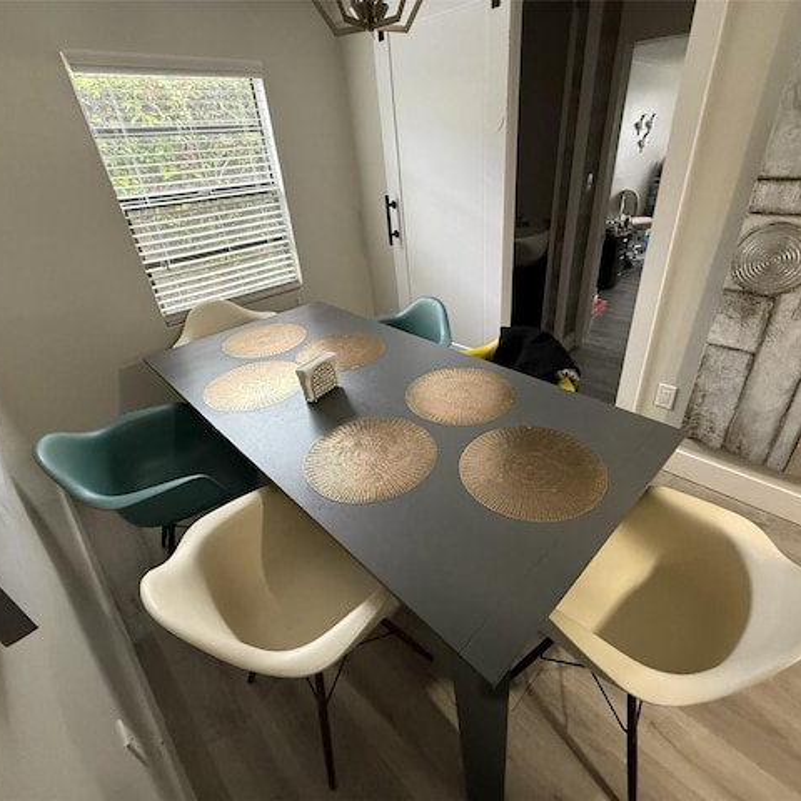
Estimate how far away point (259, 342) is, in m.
1.81
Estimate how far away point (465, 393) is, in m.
1.32
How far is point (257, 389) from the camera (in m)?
1.45
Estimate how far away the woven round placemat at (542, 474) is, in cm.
100.8
